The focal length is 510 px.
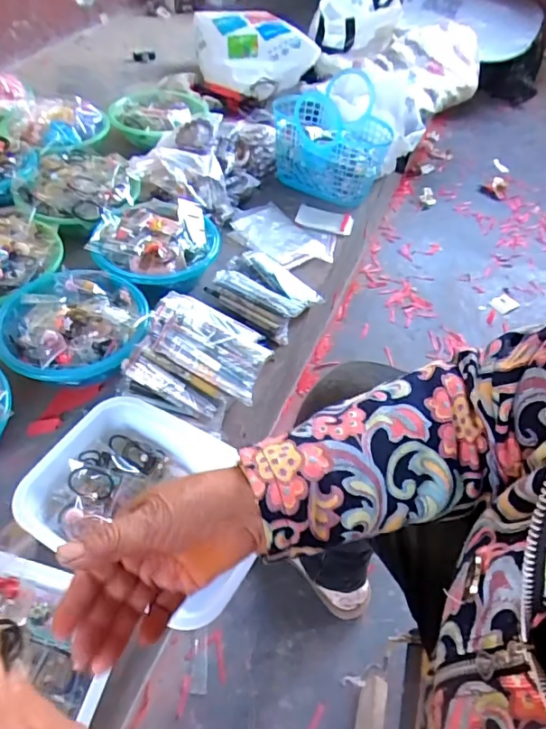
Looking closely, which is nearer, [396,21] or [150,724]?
[150,724]

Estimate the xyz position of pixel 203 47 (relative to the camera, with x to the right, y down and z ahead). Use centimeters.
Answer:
(-23.3, -106.4, 173.5)

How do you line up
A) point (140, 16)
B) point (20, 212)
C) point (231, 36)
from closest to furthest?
point (20, 212)
point (231, 36)
point (140, 16)

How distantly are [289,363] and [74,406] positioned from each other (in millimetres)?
361

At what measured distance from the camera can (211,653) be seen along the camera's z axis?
74.9 centimetres

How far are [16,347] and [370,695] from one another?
0.701m

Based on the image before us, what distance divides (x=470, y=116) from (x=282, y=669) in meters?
1.947

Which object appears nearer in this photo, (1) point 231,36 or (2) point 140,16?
(1) point 231,36

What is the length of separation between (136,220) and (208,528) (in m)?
0.786

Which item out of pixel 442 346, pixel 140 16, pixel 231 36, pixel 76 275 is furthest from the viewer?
pixel 140 16

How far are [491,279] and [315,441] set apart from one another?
3.877 ft

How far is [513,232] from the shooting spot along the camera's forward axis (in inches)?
59.96

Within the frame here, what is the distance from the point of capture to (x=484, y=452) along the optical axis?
1.175 ft

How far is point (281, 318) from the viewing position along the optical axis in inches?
34.65

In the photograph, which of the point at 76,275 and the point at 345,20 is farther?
the point at 345,20

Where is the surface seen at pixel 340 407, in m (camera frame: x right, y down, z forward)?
(0.051, 0.032, 0.383)

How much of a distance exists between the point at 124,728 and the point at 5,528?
312mm

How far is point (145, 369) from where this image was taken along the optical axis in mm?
734

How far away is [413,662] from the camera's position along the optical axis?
20.76 inches

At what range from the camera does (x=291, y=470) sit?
0.327 m

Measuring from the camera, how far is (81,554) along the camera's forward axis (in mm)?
282

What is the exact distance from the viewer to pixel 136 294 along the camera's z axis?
2.794 feet

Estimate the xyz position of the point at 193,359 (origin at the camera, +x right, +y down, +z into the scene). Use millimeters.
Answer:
(-112, -8, 727)
